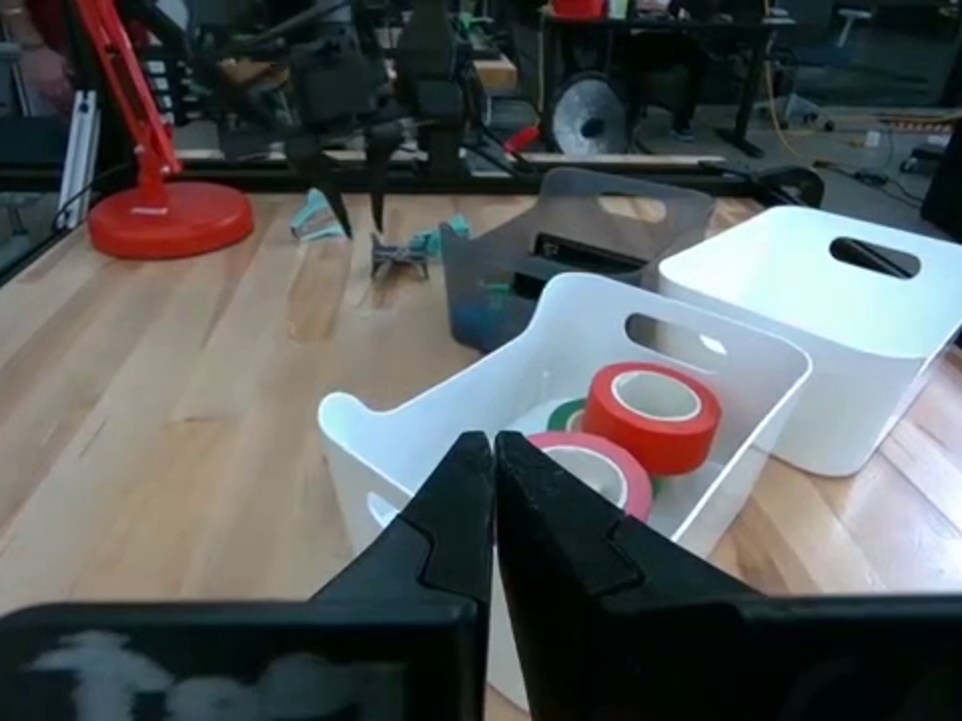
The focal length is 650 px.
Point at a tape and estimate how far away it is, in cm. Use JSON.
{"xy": [654, 409], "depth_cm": 30.8}
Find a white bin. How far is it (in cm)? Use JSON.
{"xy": [872, 321], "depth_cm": 44.8}
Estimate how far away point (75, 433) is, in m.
0.36
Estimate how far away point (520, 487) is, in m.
0.09
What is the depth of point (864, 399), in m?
0.31
